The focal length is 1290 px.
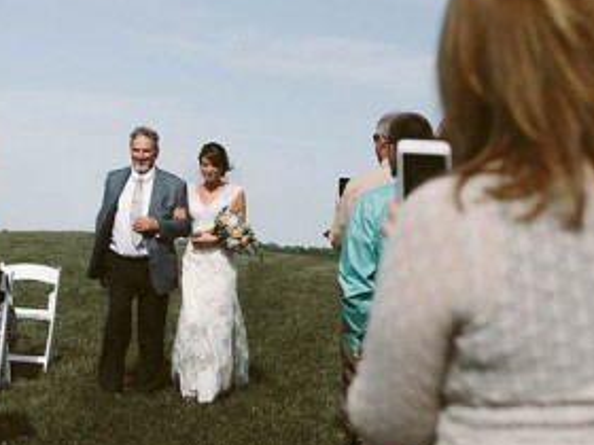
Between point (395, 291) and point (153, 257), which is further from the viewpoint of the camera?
point (153, 257)

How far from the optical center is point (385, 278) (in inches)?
80.8

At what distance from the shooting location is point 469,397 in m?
2.04

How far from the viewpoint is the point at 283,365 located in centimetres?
1440

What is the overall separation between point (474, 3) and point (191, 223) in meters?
10.4

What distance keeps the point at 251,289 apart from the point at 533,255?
2282cm

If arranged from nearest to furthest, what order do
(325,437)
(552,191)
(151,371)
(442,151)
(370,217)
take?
1. (552,191)
2. (442,151)
3. (370,217)
4. (325,437)
5. (151,371)

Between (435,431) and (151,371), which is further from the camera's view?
(151,371)

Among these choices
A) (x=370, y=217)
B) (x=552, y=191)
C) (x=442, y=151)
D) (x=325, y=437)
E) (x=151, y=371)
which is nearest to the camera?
(x=552, y=191)

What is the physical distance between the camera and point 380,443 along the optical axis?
2173 mm

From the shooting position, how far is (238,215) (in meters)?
12.4

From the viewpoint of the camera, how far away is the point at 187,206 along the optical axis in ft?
40.8

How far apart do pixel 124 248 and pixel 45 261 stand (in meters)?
15.9

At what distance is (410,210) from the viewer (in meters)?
2.02

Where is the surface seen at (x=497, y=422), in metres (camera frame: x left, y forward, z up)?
(-0.31, 2.02, -0.31)

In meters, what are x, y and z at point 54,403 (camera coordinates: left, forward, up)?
(2.16, 11.39, -1.62)

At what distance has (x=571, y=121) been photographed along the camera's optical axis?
1.99 metres

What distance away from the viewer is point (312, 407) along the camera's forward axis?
38.3 ft

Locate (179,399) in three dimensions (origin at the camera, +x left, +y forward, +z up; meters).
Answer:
(1.09, 11.94, -1.64)

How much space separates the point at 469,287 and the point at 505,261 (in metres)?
0.07

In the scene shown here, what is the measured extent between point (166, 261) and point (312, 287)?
13612 millimetres

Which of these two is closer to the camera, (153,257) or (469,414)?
(469,414)

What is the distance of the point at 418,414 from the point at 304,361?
12719mm
